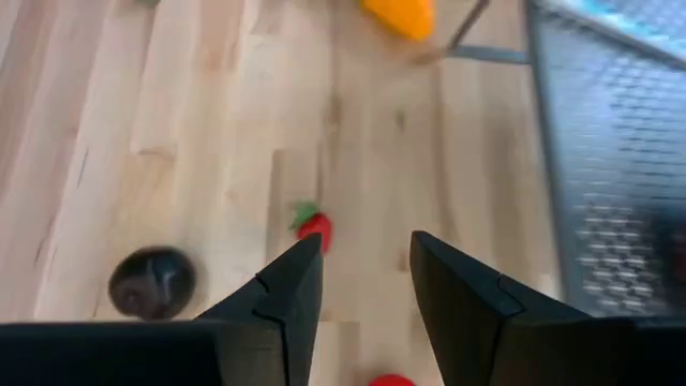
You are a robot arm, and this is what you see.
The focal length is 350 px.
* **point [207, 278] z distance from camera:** 29.9 cm.
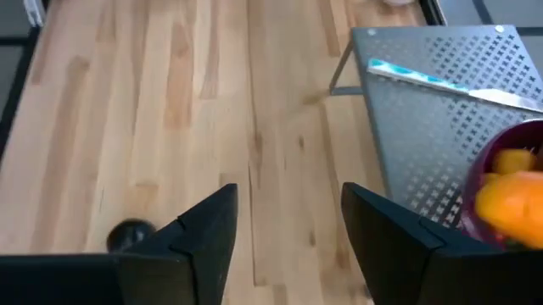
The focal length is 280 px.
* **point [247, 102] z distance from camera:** 45.6 cm.
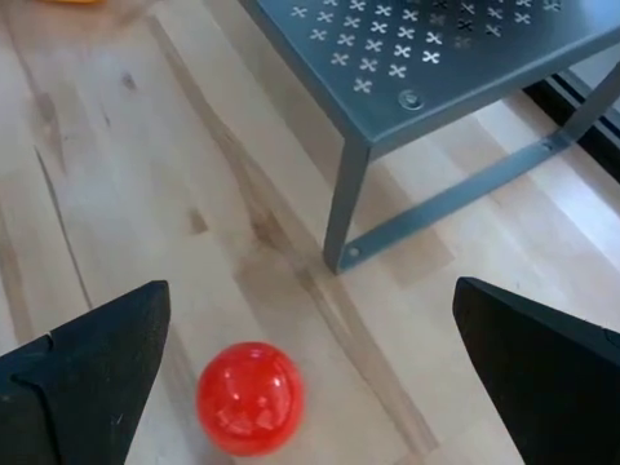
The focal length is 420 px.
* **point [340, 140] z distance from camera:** 31.5 cm.
